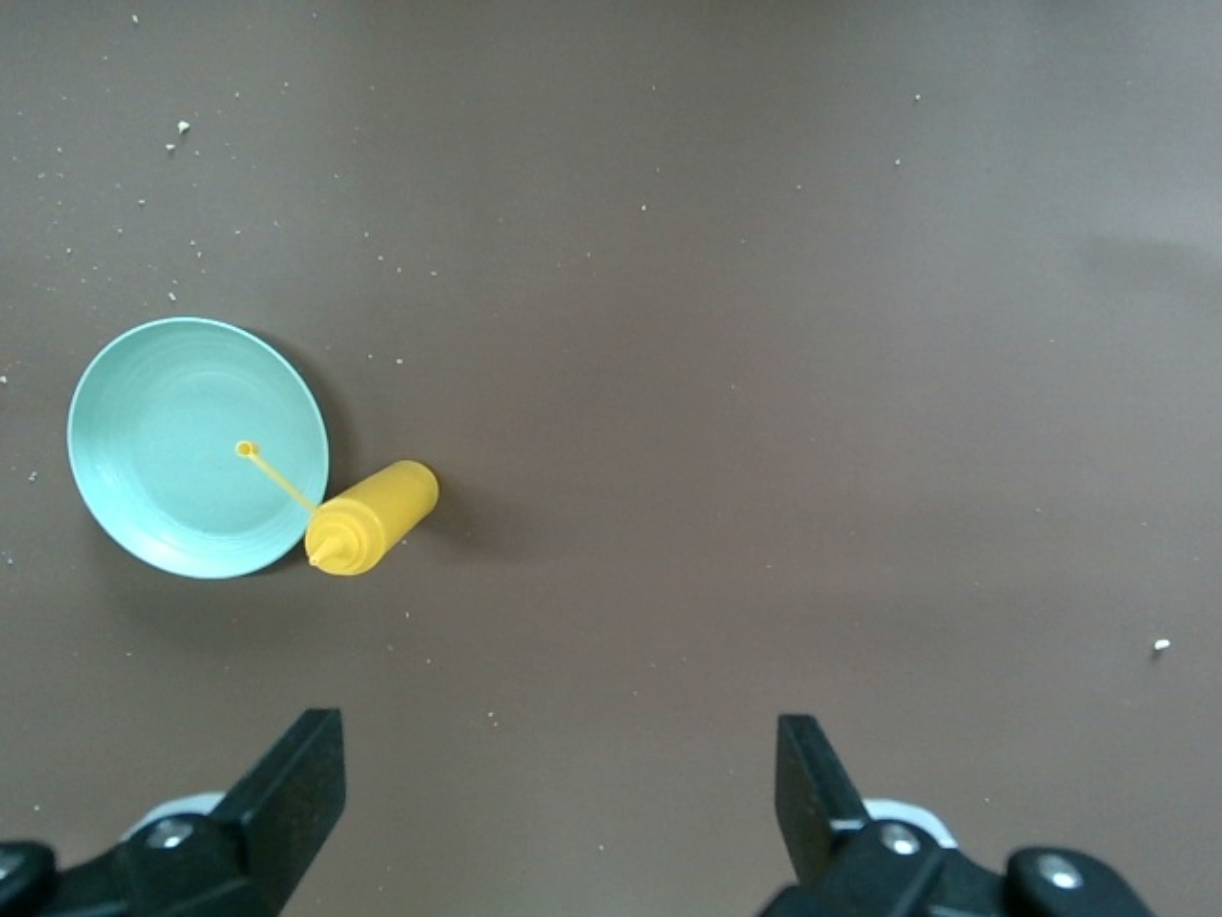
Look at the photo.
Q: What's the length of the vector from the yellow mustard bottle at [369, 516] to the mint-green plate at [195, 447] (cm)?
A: 22.7 centimeters
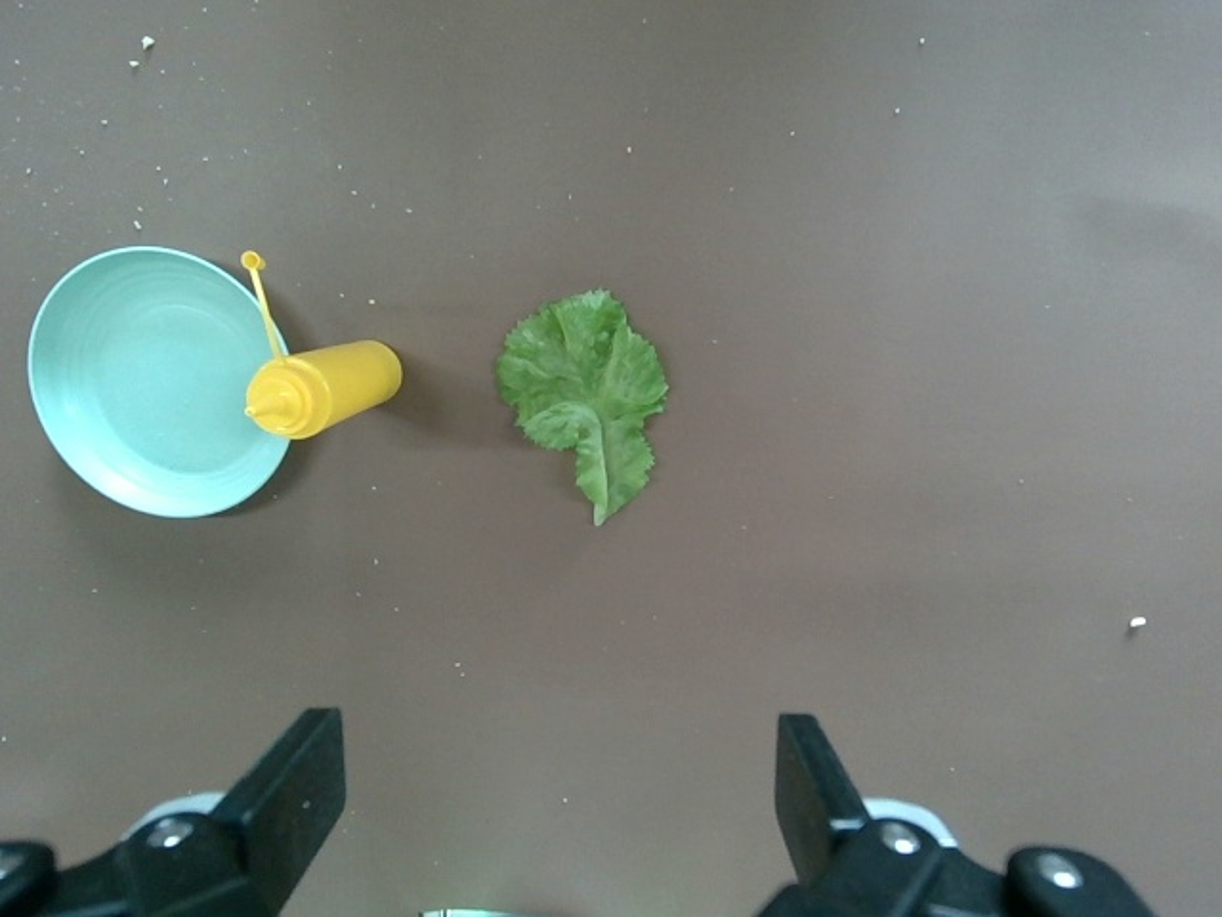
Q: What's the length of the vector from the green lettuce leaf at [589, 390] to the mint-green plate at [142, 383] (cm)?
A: 34.0 centimeters
